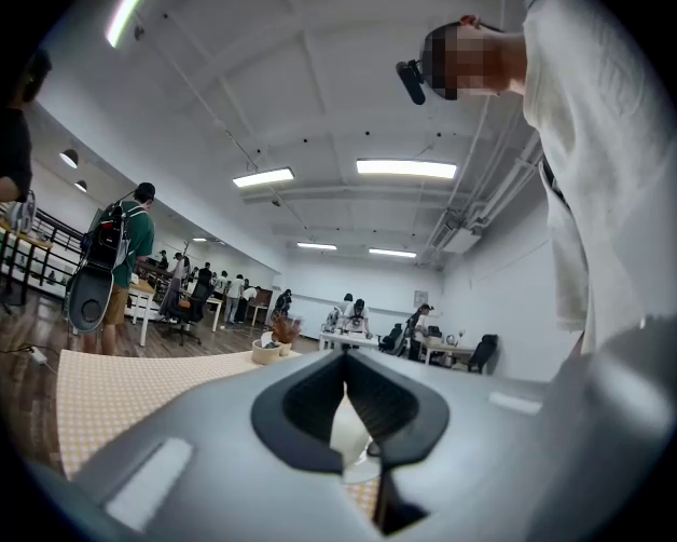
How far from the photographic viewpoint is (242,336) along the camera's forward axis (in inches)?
136.78

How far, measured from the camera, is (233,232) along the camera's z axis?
3.766 metres

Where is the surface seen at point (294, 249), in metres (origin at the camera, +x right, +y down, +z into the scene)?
(-1.659, -0.799, 6.046)

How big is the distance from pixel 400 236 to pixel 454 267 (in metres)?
1.829

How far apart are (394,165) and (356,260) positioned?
156.72 inches

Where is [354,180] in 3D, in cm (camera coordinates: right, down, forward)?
(30.9, -179.4, 298.3)

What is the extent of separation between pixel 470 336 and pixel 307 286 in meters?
4.883

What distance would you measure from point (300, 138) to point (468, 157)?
2.546 meters

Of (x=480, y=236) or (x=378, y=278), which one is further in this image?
(x=378, y=278)

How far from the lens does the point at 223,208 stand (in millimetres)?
3350

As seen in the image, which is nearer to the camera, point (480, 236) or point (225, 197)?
point (480, 236)

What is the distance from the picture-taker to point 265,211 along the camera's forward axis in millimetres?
4342

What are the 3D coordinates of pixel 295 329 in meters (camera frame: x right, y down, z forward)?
(-0.290, 0.401, 1.057)

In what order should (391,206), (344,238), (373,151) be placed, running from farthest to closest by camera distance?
(344,238) → (391,206) → (373,151)

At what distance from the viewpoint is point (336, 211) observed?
383.7 centimetres

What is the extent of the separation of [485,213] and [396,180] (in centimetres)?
164.9

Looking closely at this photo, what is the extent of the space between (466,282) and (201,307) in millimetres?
5481

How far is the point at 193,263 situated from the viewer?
424.3cm

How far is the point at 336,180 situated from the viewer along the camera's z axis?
10.080 feet

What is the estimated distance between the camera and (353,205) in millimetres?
3550

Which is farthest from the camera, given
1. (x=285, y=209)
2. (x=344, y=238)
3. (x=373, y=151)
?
(x=344, y=238)

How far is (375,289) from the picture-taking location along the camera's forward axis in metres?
5.236

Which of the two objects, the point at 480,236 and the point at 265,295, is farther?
the point at 265,295
